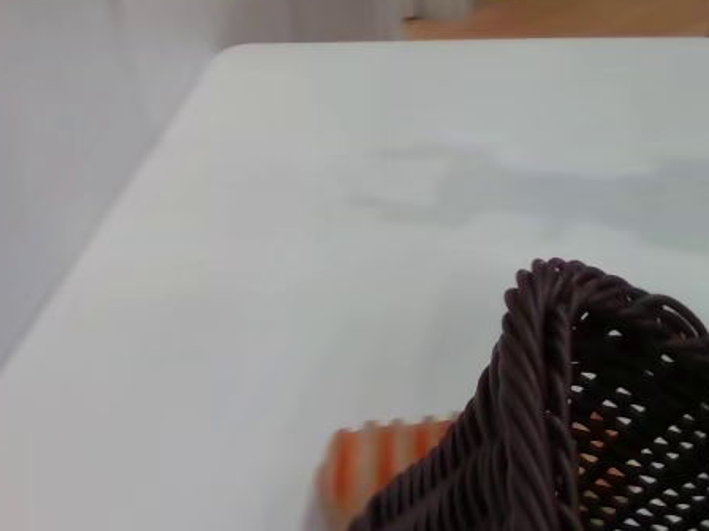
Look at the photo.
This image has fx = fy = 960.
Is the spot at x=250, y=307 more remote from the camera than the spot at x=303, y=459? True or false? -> true
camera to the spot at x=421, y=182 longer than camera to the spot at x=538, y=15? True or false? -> false
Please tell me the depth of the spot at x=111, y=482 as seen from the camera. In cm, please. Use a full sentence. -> The distance from the camera to the spot at x=111, y=482 is 53.2 cm.
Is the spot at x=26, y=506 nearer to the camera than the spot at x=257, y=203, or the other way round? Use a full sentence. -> The nearer to the camera, of the spot at x=257, y=203 and the spot at x=26, y=506, is the spot at x=26, y=506.
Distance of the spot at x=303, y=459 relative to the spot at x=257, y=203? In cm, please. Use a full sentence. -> The vector from the spot at x=257, y=203 to the spot at x=303, y=459 has a length of 25.8 cm.
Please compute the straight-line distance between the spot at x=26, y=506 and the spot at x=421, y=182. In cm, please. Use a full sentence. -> The actual distance between the spot at x=26, y=506 and the spot at x=421, y=182 is close to 36.6 cm.
